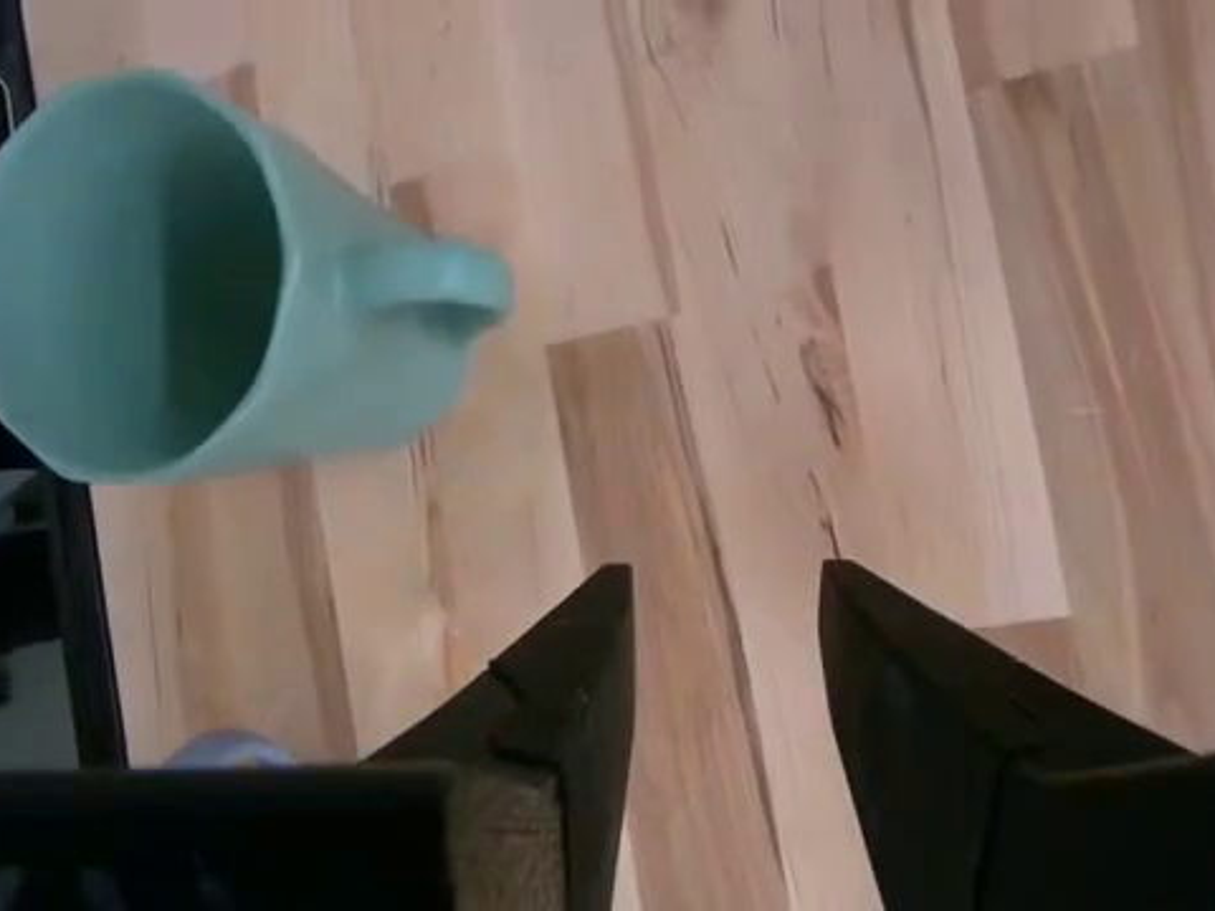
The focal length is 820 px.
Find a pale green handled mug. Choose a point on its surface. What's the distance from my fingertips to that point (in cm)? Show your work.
Where the fingertips would meet: at (735, 598), depth ≈ 10.9 cm
Pale green handled mug: at (221, 325), depth ≈ 24.3 cm
Ahead = object depth − fingertip depth = 24.3 − 10.9 = 13.4 cm
Right of the fingertips ≈ -14.0 cm
Down from the fingertips ≈ -5.8 cm
Distance = √(ahead² + right² + down²) = √(13.4² + (-14.0)² + (-5.8)²) = 20.2 cm
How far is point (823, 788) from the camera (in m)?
0.23
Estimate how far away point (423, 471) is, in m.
0.26
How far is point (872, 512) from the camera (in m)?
0.23
